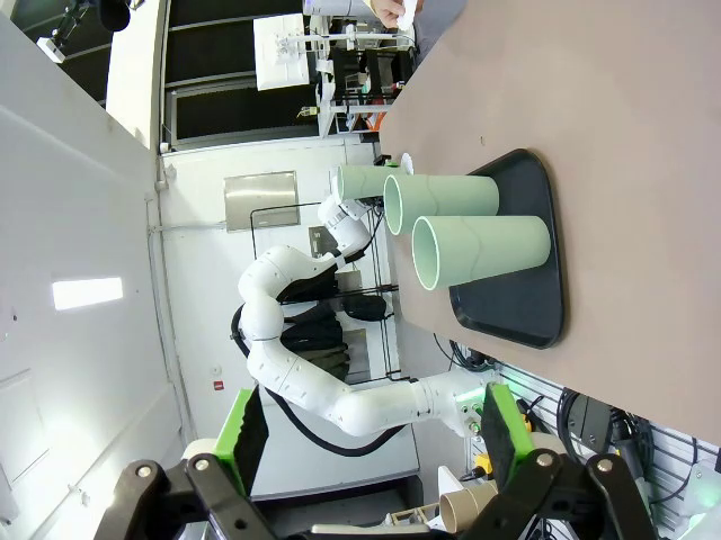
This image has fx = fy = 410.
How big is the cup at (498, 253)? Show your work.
Actual span ≈ 17.2 cm
Opposite edges: (412, 253), (549, 253)
Apparent span = 549 − 412 = 137 px
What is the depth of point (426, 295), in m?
0.969
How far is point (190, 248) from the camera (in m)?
3.971
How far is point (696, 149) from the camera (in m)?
0.241
